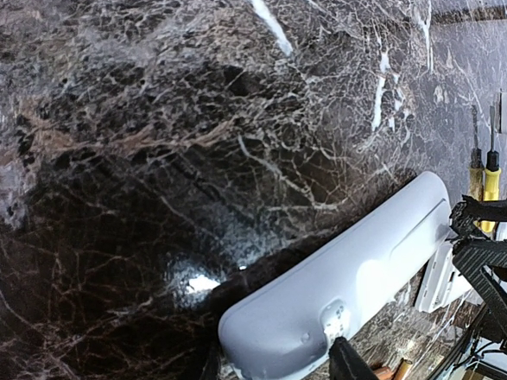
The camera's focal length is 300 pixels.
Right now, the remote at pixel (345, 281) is 3 cm from the gripper tips.
